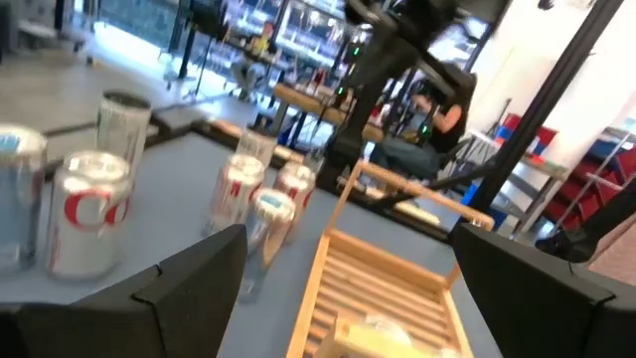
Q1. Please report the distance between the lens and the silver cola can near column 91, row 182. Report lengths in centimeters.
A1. 29.6 cm

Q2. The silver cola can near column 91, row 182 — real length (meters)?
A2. 0.133 m

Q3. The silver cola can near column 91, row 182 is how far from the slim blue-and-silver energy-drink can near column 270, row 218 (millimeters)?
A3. 172 mm

